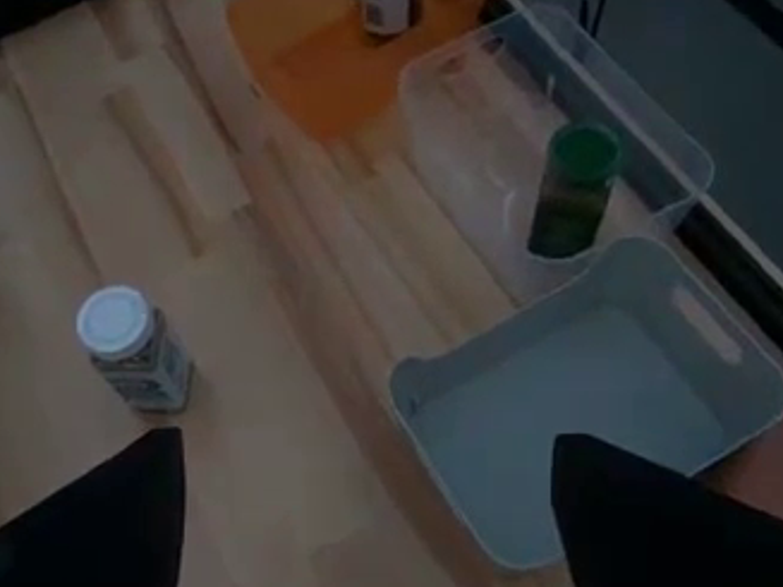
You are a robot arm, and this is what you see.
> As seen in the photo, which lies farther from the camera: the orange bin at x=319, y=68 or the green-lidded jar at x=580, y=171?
the orange bin
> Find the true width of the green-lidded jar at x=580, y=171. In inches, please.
approx. 1.6 inches
